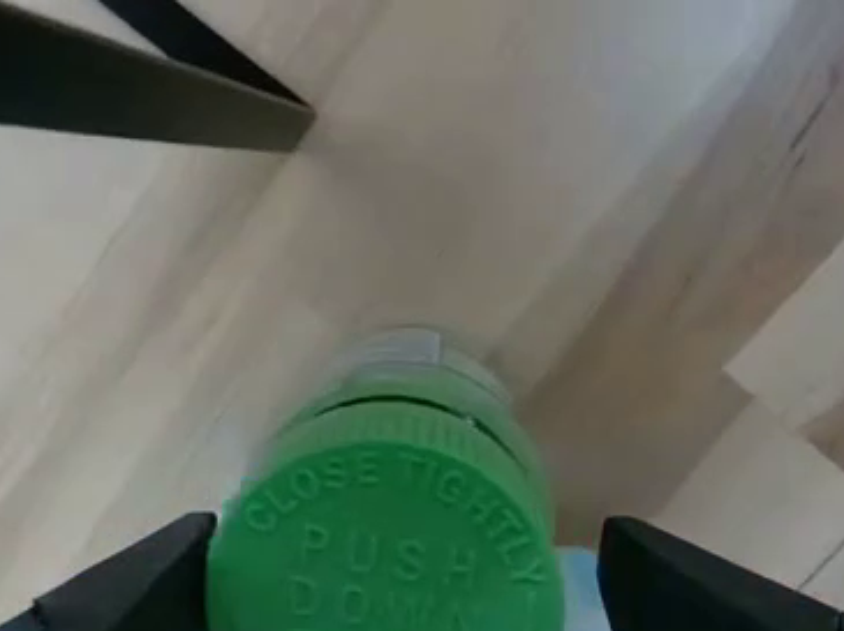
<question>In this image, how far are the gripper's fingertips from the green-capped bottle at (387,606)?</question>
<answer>Estimated at 0.8 in.</answer>
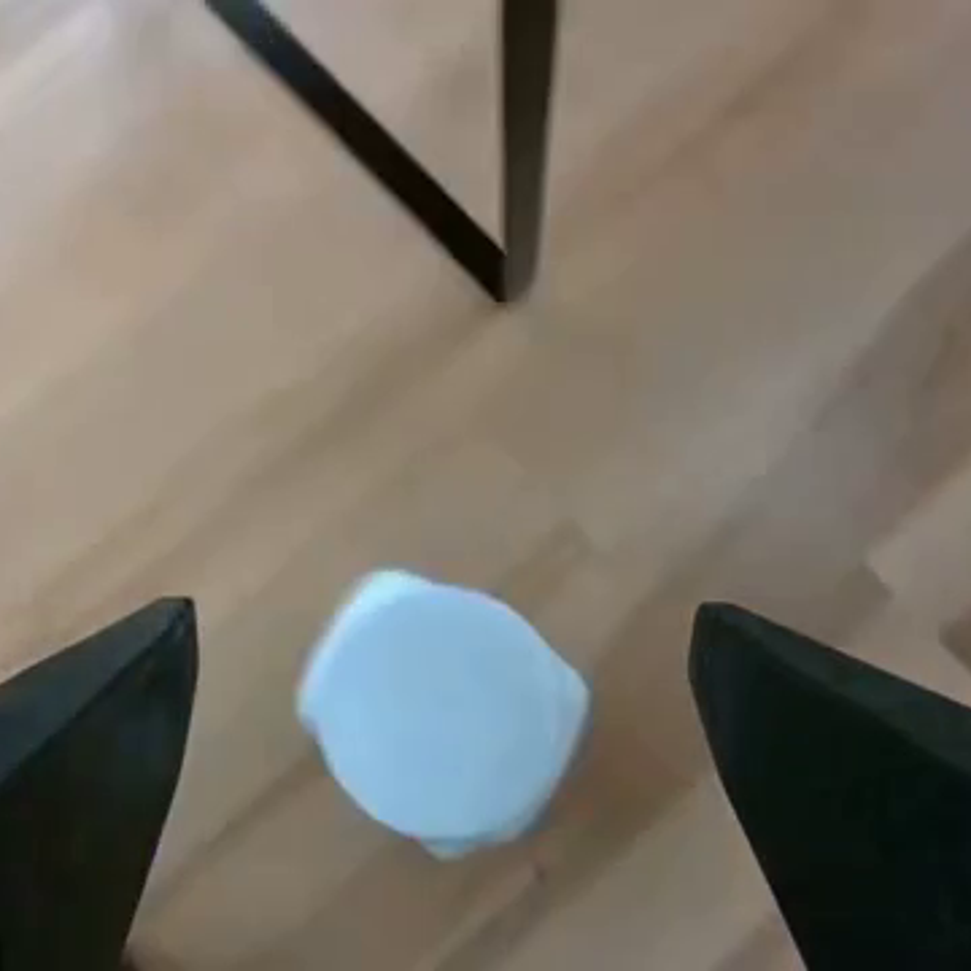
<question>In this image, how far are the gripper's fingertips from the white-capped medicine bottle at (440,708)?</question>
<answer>Estimated at 1.8 in.</answer>
